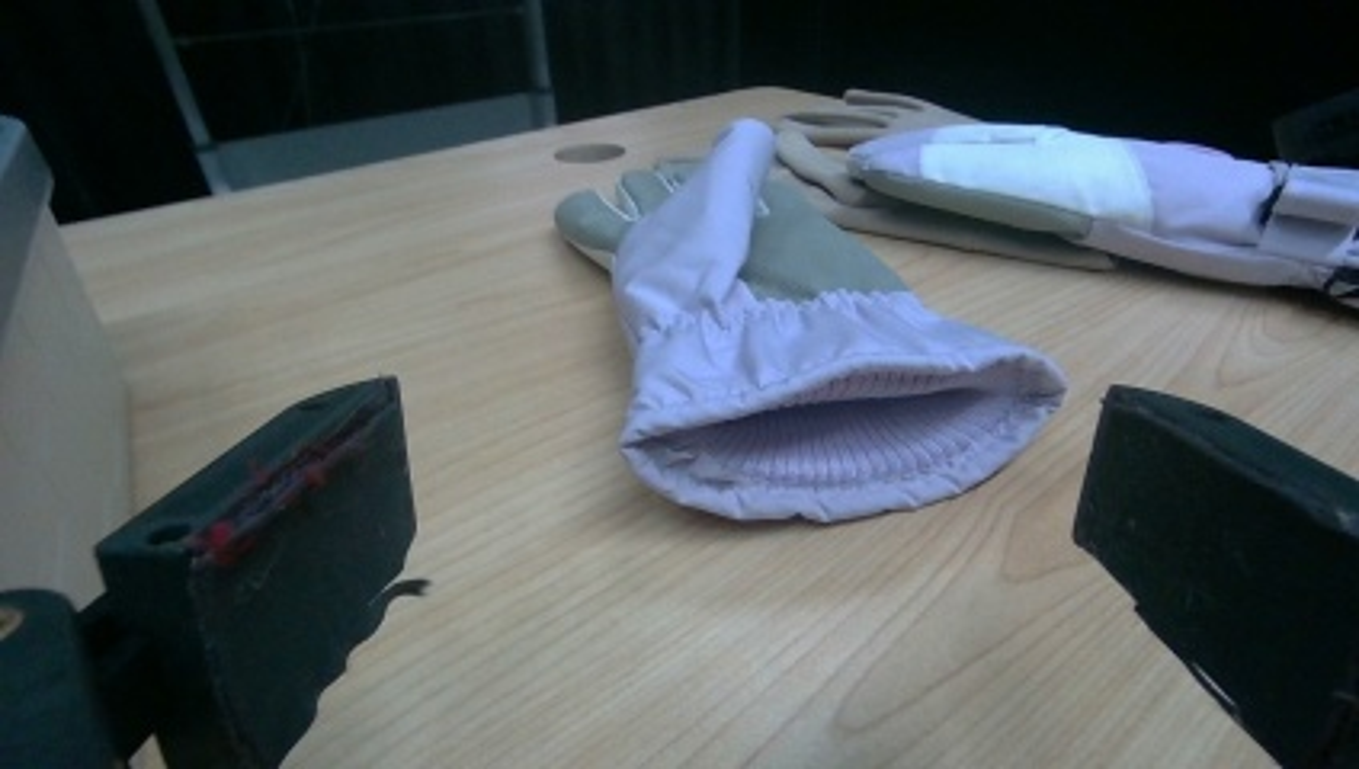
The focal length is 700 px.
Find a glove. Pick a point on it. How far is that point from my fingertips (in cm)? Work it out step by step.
Where the fingertips would meet: pixel (739, 431), depth: about 11.4 cm
Glove: pixel (1219, 216), depth: about 27.0 cm
Ahead = object depth - fingertip depth = 27.0 - 11.4 = 15.6 cm
Right of the fingertips: about 20.2 cm
Down from the fingertips: about -7.4 cm
Straight-line distance = sqrt(ahead^2 + right^2 + down^2) = sqrt(15.6^2 + 20.2^2 + (-7.4)^2) = 26.6 cm
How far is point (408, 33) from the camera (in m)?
1.17
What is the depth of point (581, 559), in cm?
17.3
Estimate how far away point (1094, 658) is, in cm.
14.5
